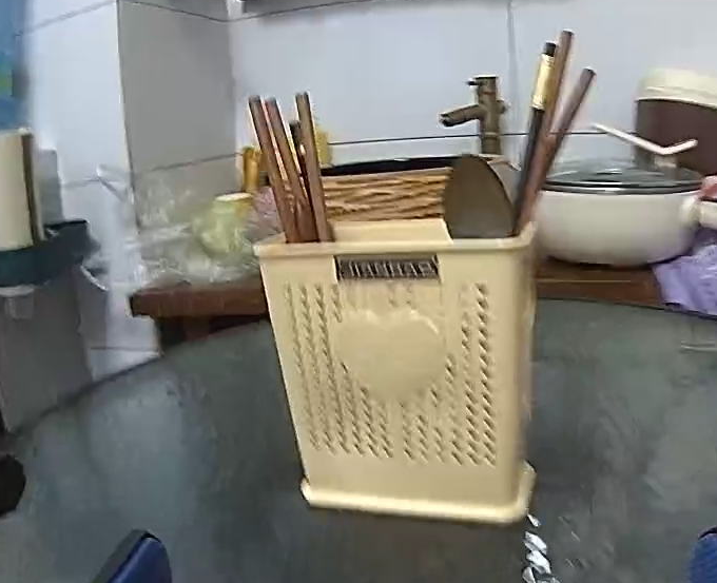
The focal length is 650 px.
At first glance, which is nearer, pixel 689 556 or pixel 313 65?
pixel 689 556

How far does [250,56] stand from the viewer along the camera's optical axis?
1330 mm

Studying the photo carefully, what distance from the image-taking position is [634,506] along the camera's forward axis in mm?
332

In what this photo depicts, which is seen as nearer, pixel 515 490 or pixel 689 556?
pixel 689 556

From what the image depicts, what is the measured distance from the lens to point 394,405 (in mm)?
340

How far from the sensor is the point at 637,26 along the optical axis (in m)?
1.117

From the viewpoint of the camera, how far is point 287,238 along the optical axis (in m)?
0.382

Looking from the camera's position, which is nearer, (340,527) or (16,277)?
(340,527)

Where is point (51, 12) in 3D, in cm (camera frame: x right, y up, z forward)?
(-54.8, 49.5, 97.6)

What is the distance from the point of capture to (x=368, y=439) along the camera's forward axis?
13.91 inches

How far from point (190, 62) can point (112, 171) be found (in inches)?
12.52

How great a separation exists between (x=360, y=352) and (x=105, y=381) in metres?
0.400

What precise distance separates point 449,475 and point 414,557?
4.9 cm

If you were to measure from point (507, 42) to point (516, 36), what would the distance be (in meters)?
0.021

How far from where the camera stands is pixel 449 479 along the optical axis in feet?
1.125

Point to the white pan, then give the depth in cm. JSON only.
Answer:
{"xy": [624, 219], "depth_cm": 79.3}

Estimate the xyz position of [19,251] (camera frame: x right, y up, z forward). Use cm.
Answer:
(-50.0, 6.7, 86.2)

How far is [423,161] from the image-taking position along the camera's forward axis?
3.939ft
